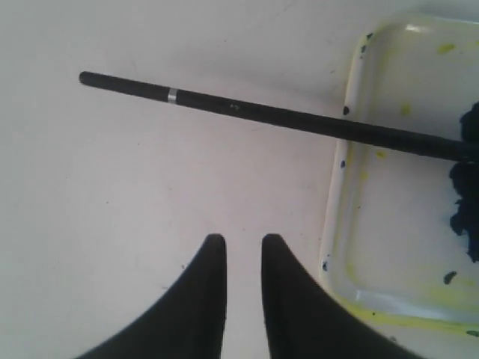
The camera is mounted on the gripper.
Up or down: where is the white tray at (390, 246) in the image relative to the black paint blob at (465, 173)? down
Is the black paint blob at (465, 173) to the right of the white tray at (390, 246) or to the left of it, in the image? right
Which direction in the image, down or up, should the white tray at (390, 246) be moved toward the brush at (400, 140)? up
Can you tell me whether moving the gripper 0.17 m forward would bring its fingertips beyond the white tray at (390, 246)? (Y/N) Y
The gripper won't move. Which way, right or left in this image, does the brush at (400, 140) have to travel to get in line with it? left
